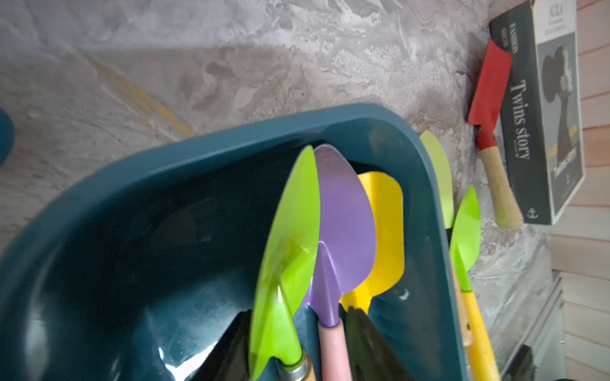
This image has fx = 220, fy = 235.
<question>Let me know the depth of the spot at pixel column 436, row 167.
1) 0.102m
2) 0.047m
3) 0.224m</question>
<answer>3) 0.224m</answer>
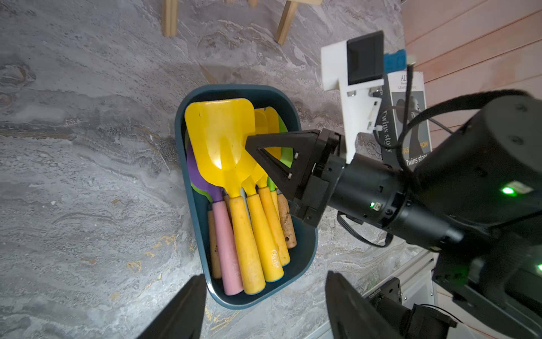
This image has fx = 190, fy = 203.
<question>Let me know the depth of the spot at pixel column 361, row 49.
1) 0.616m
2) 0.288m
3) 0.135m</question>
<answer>3) 0.135m</answer>
